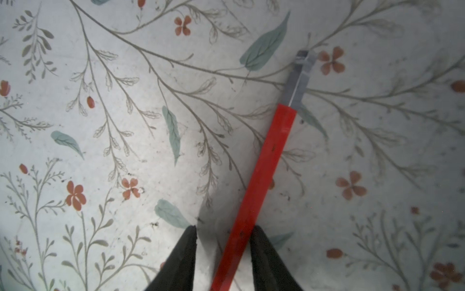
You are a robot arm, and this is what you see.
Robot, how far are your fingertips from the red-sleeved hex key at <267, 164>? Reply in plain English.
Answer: The red-sleeved hex key at <267, 164> sits 4.6 centimeters from the gripper's fingertips.
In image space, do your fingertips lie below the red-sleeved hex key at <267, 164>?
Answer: Yes.
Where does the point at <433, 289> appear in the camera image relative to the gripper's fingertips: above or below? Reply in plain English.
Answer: The point at <433, 289> appears below the gripper's fingertips in the camera image.
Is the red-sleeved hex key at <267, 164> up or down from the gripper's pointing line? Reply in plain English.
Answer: To aim directly at the red-sleeved hex key at <267, 164>, the end effector must shift, in its own frame, up.
